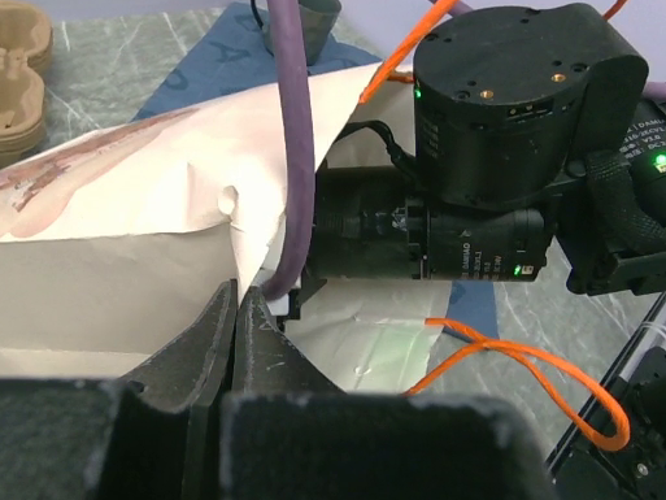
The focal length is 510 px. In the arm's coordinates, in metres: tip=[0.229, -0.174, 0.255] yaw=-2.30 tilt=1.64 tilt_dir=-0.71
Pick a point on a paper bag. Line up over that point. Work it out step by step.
Paper bag: at (64, 264)
Spot straight below the gripper: (243, 296)
Error right in the picture ≈ -0.055 m
Error up in the picture ≈ 0.019 m
Picture right, in the arm's axes = (cos(yaw), sin(yaw)) = (cos(-2.30), sin(-2.30)) = (-0.666, -0.746)
Picture up, in the arm's axes = (-sin(yaw), cos(yaw)) = (0.746, -0.666)
Move = error right · picture right + error up · picture up = -0.055 · (-0.666, -0.746) + 0.019 · (0.746, -0.666) = (0.051, 0.028) m
New position = tip + move = (0.229, -0.174) + (0.051, 0.028) = (0.280, -0.146) m
Distance to move = √(0.051² + 0.028²) = 0.058 m
Lined up before moving (within 0.02 m)? 0.058 ≥ 0.02, so no
